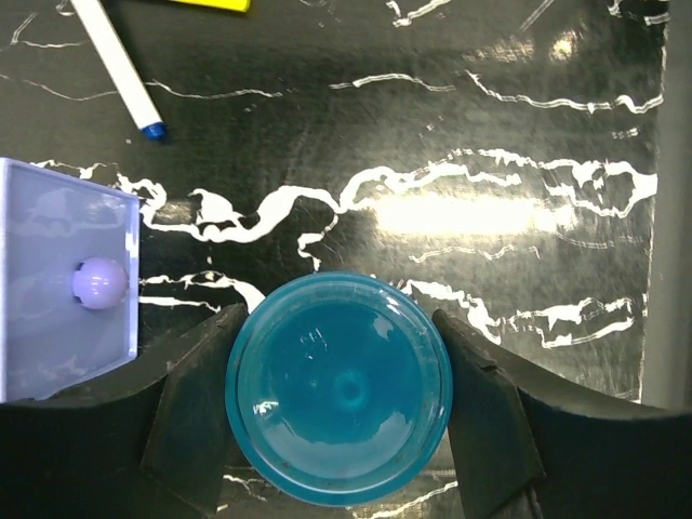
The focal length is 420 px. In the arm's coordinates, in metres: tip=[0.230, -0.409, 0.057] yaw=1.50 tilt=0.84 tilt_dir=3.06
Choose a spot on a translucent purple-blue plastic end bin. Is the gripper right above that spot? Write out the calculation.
Translucent purple-blue plastic end bin: pixel (54, 239)
Spot straight below the gripper: (342, 318)
Offset right in the image ≈ -0.093 m
Offset up in the image ≈ 0.026 m
Image right, in the arm's axes = (cos(yaw), sin(yaw)) = (cos(1.50), sin(1.50)) = (0.071, 0.997)
Image up, in the arm's axes = (-sin(yaw), cos(yaw)) = (-0.997, 0.071)
Move = offset right · image right + offset up · image up = -0.093 · (0.071, 0.997) + 0.026 · (-0.997, 0.071) = (-0.033, -0.091) m
Goal = tip + move = (0.230, -0.409) + (-0.033, -0.091) = (0.197, -0.500) m
Distance to move = √((-0.033)² + (-0.091)²) = 0.097 m
Lined up (within 0.02 m)? 0.097 ≥ 0.02, so no
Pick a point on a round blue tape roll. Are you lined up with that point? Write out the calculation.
Round blue tape roll: pixel (337, 406)
Spot straight below the gripper: (342, 318)
Offset right in the image ≈ -0.001 m
Offset up in the image ≈ -0.019 m
Image right, in the arm's axes = (cos(yaw), sin(yaw)) = (cos(1.50), sin(1.50)) = (0.071, 0.997)
Image up, in the arm's axes = (-sin(yaw), cos(yaw)) = (-0.997, 0.071)
Move = offset right · image right + offset up · image up = -0.001 · (0.071, 0.997) + (-0.019) · (-0.997, 0.071) = (0.019, -0.002) m
Goal = tip + move = (0.230, -0.409) + (0.019, -0.002) = (0.249, -0.411) m
Distance to move = √(0.019² + (-0.002)²) = 0.019 m
Lined up (within 0.02 m)? 0.019 < 0.02, so yes
